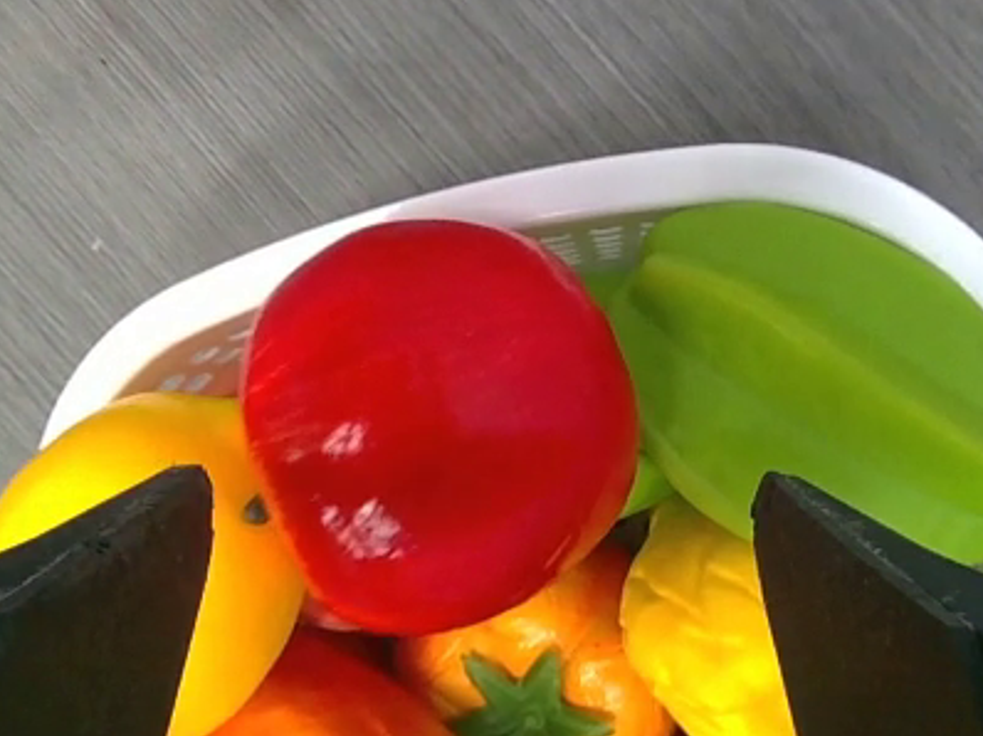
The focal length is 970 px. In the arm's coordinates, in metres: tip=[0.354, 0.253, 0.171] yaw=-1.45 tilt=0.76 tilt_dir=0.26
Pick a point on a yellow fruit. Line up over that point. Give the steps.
Yellow fruit: at (245, 613)
Where the gripper would land: (486, 481)
Gap right in the picture ≈ -0.052 m
Gap up in the picture ≈ -0.035 m
Picture right, in the arm's axes = (cos(yaw), sin(yaw)) = (cos(-1.45), sin(-1.45)) = (0.121, -0.993)
Picture up, in the arm's axes = (-sin(yaw), cos(yaw)) = (0.993, 0.121)
Move = gap right × picture right + gap up × picture up = -0.052 × (0.121, -0.993) + (-0.035) × (0.993, 0.121) = (-0.041, 0.047) m
New position = tip + move = (0.354, 0.253) + (-0.041, 0.047) = (0.313, 0.300) m
Length of the move = √((-0.041)² + 0.047²) = 0.062 m
Lined up before the move (within 0.02 m)? 0.062 ≥ 0.02, so no
